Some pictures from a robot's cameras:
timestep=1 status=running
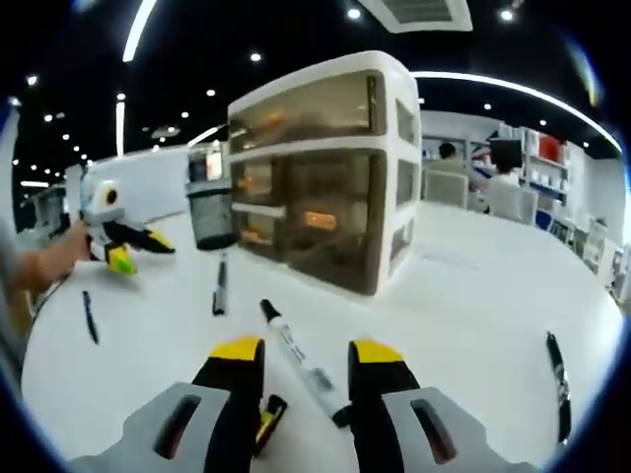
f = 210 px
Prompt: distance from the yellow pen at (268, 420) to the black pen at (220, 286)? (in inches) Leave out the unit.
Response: 6.2

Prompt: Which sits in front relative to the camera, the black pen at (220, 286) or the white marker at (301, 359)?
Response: white marker

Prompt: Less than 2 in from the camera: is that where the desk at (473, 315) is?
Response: nope

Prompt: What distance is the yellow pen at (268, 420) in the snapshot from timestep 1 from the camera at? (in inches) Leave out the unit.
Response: 3.3

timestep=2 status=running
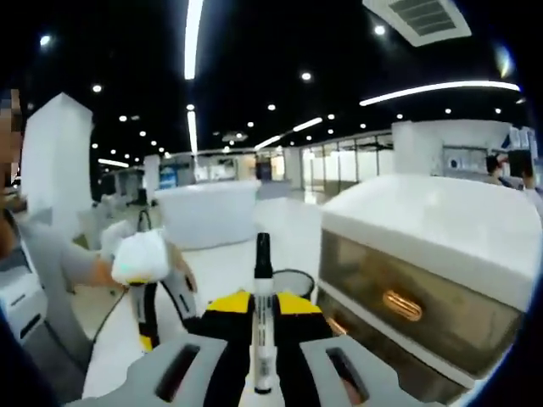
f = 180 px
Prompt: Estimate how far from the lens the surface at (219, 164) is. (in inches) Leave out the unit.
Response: 221.6

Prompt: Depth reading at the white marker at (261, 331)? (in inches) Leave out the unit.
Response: 4.1

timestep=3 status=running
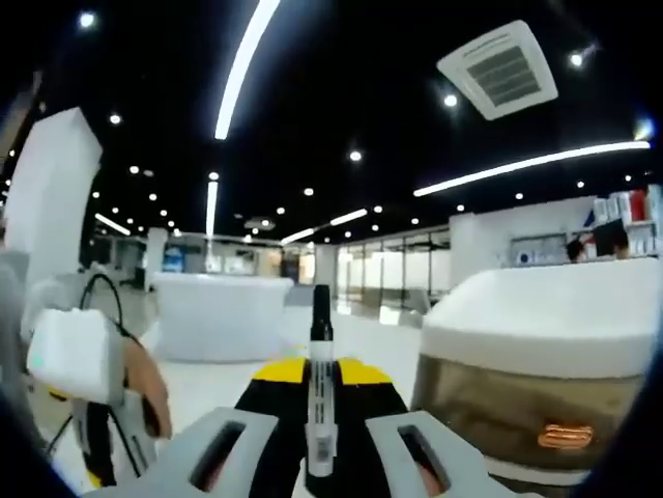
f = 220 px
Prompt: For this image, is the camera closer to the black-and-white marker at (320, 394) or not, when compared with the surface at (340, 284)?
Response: yep

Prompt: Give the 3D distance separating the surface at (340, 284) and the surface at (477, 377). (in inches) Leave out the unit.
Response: 228.7

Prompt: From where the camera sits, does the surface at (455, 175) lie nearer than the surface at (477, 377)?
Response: nope

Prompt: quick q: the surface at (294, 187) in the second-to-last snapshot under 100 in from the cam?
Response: nope

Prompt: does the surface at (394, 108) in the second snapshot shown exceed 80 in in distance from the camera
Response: yep

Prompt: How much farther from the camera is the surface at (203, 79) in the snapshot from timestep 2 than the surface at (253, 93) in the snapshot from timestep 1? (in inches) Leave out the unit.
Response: 81.9

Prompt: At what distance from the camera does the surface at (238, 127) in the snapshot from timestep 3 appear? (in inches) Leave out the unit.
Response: 88.7

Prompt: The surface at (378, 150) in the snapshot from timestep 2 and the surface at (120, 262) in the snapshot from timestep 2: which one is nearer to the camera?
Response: surface at (120, 262) in the snapshot from timestep 2

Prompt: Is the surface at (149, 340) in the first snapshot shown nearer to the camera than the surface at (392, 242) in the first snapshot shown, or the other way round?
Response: surface at (149, 340) in the first snapshot shown

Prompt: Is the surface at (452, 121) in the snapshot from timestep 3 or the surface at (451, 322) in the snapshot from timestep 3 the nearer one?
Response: surface at (451, 322) in the snapshot from timestep 3

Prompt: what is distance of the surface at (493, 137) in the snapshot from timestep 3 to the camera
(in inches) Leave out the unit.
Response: 71.3

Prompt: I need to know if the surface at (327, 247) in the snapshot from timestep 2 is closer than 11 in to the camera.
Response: yep

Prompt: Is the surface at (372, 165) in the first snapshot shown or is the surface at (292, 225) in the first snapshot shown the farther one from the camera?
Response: surface at (292, 225) in the first snapshot shown

